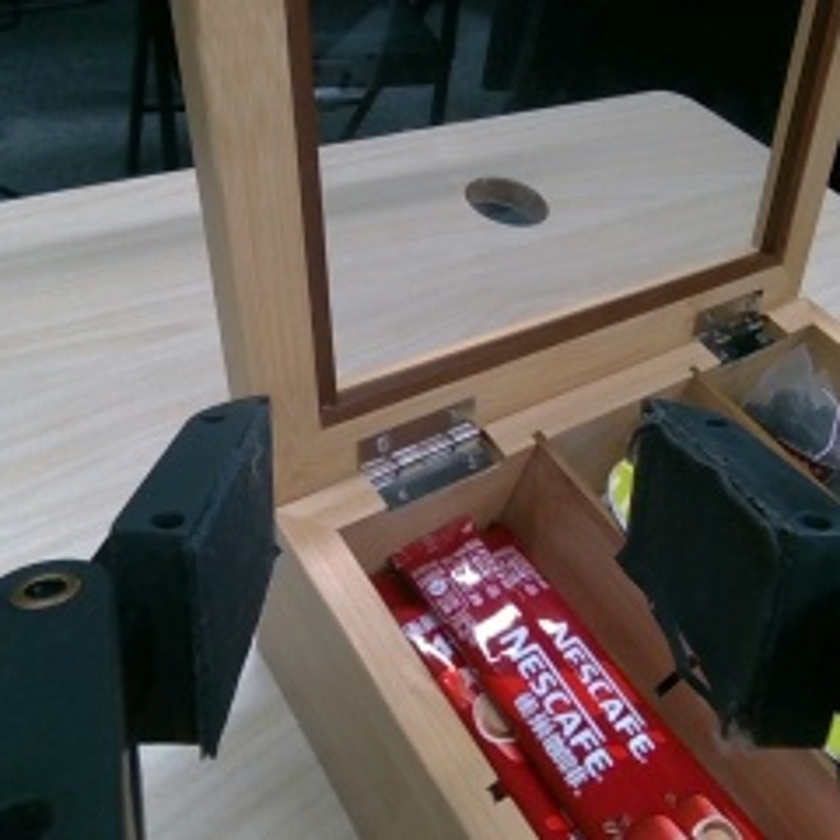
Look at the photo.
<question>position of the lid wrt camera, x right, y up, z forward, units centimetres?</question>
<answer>(8.8, 6.7, 24.2)</answer>
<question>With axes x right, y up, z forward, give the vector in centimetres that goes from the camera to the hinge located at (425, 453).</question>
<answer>(0.9, -0.9, 20.6)</answer>
